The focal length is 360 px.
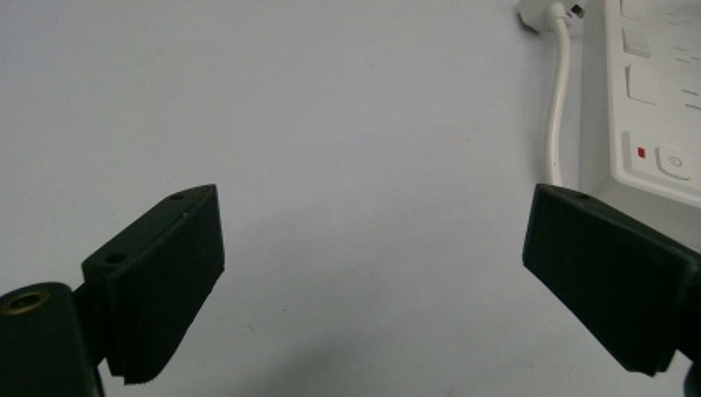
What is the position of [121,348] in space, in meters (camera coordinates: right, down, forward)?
(-0.040, 0.026, 0.062)

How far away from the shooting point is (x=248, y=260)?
0.146 m

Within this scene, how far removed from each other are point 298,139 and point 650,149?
16.7cm

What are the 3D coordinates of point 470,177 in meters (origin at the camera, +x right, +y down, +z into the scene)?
(0.060, -0.011, 0.180)

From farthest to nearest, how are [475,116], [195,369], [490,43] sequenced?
1. [490,43]
2. [475,116]
3. [195,369]

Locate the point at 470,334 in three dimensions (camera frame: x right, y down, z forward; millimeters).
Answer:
(46, 52, 137)

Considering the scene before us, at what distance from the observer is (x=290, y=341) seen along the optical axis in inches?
5.12

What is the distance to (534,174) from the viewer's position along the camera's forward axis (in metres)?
0.185

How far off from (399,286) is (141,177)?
12.5cm

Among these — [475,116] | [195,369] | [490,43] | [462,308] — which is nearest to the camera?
[195,369]

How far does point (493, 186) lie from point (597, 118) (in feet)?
0.237

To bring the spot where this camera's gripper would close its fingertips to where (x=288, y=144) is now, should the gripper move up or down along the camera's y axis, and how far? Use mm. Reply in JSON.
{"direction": "up", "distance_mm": 35}

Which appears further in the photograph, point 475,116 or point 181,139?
point 475,116

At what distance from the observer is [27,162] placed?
0.162 m

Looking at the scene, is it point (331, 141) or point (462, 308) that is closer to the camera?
point (462, 308)

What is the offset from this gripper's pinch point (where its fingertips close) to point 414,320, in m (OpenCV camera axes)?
(0.015, 0.039, 0.025)

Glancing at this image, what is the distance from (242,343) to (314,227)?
5.4 centimetres

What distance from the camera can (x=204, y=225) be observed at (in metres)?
0.085

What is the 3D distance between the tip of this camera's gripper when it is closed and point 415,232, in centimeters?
5.1

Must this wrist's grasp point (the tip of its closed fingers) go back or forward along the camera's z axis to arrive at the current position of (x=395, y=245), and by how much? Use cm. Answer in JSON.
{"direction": "forward", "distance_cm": 4.2}

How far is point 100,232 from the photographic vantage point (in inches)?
5.78

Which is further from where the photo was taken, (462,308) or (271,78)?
(271,78)

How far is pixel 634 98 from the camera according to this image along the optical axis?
0.187 metres

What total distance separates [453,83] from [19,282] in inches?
9.07

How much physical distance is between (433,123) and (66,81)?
201mm

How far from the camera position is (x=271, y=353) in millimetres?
127

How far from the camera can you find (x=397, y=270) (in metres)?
0.149
